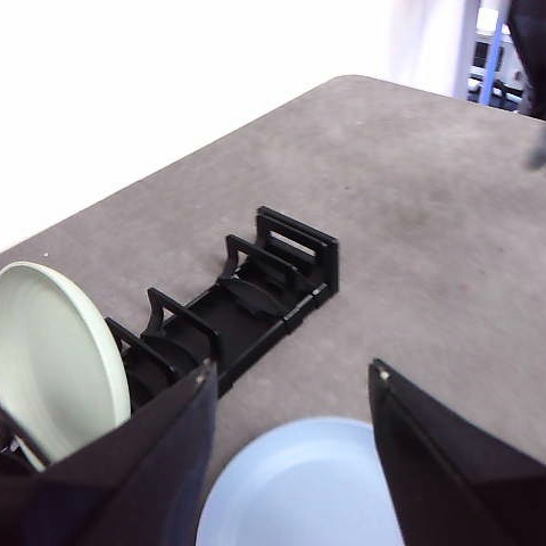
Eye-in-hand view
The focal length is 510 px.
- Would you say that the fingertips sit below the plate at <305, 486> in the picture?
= no
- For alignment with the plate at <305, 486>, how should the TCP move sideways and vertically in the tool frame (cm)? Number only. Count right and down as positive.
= (1.0, 24.9)
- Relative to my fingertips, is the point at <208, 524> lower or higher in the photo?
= lower
